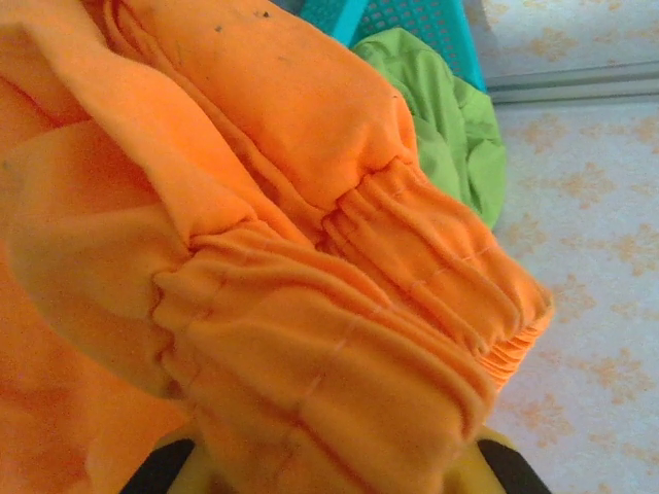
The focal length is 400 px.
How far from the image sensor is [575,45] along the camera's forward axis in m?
0.463

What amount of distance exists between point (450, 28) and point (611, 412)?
43.3 centimetres

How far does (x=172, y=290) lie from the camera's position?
0.272 feet

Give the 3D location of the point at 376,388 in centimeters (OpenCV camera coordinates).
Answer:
(0.7, 2.5, 6.8)

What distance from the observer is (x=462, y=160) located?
0.511 m

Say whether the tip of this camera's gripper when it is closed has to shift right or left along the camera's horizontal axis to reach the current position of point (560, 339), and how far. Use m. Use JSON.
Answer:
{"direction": "right", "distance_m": 0.265}

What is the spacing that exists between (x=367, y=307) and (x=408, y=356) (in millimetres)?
12

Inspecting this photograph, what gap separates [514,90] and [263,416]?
1.932 feet

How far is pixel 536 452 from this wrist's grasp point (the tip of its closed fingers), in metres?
0.475

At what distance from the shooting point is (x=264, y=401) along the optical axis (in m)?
0.072

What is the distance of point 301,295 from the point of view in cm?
7.9

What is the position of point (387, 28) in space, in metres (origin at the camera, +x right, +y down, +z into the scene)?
(0.053, -0.214, 0.397)

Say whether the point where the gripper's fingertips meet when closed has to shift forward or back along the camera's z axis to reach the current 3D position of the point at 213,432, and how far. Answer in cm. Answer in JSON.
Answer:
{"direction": "back", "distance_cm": 2.8}

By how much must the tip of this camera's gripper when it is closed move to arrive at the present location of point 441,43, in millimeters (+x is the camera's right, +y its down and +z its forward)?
(109, -239, 314)

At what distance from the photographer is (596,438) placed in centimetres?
42.8

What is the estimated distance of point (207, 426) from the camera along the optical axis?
0.068 m

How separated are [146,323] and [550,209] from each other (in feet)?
1.731

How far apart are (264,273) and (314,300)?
12mm

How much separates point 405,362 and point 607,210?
0.512 meters

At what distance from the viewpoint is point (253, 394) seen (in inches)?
2.89

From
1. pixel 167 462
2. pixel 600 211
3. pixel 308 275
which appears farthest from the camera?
pixel 600 211

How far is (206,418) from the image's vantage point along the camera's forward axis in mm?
72

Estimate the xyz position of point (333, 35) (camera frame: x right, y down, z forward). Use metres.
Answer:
(0.000, -0.127, 0.243)

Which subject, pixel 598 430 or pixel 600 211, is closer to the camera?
pixel 598 430

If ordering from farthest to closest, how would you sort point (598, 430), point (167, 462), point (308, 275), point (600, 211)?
point (600, 211) → point (598, 430) → point (308, 275) → point (167, 462)

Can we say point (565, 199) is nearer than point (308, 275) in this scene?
No
